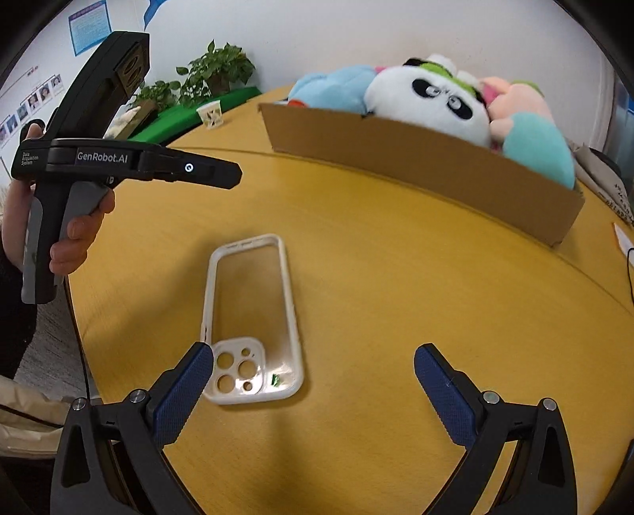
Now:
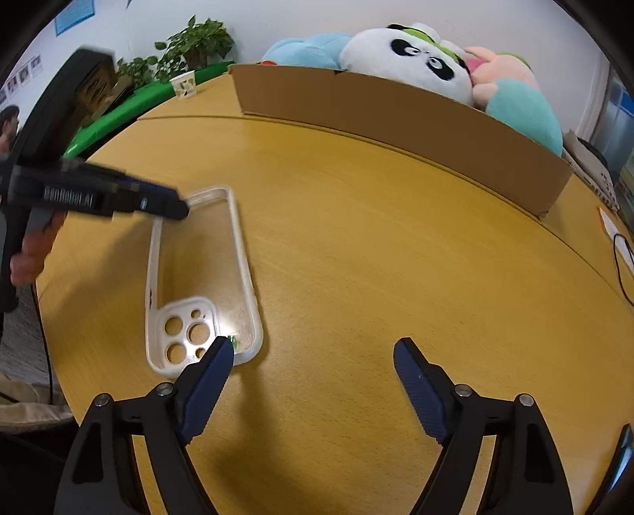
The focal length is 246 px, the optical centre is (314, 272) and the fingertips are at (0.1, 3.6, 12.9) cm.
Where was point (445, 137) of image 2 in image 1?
[464, 179]
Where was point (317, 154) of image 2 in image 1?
[348, 197]
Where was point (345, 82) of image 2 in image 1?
[371, 126]
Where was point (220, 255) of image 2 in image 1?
[269, 299]
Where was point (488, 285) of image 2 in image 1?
[502, 319]
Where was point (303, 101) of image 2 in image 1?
[332, 142]
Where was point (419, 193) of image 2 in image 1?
[440, 234]
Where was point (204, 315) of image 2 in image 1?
[253, 353]
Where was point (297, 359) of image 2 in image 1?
[332, 394]
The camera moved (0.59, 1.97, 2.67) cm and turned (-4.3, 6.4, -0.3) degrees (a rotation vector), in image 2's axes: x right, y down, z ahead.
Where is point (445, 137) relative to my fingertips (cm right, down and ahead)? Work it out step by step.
Match in image 1: (464, 179)
Lens distortion: too large to triangulate
Depth ≈ 18.8 cm
Right of the camera ≈ 12.7 cm
Down from the camera ≈ -13.2 cm
From the fingertips = (right, down, depth) - fingertips = (12.7, -13.2, 18.8) - (0.1, 3.6, 12.9) = (12.6, -16.8, 5.9) cm
Would closing now pinch that exact spot? no
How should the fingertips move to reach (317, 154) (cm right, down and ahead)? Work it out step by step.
Match in image 1: (348, 197)
Lens distortion: too large to triangulate
Depth ≈ 23.1 cm
Right of the camera ≈ 0.3 cm
Down from the camera ≈ -12.1 cm
From the fingertips = (right, down, depth) - fingertips = (0.3, -12.1, 23.1) - (0.1, 3.6, 12.9) = (0.2, -15.7, 10.2) cm
Would closing now pinch that exact spot? no
